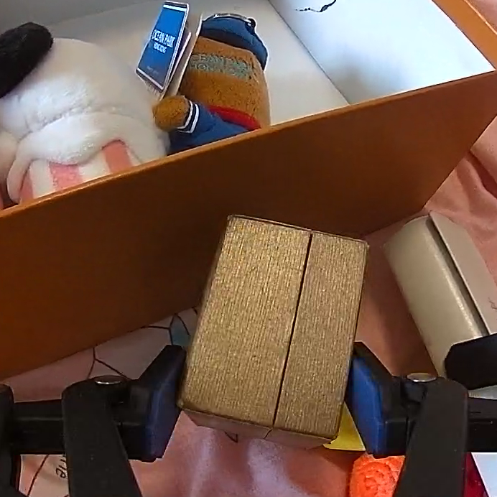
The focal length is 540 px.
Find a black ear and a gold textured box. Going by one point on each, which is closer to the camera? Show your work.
Black ear: at (17, 52), depth ≈ 17.6 cm
Gold textured box: at (273, 340), depth ≈ 13.5 cm
Depths: 13.5 < 17.6
Closer: gold textured box
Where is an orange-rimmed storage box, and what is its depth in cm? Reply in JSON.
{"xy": [388, 74], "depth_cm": 28.7}
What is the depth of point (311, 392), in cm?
12.9
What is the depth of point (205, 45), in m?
0.243
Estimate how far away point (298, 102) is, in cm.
31.8
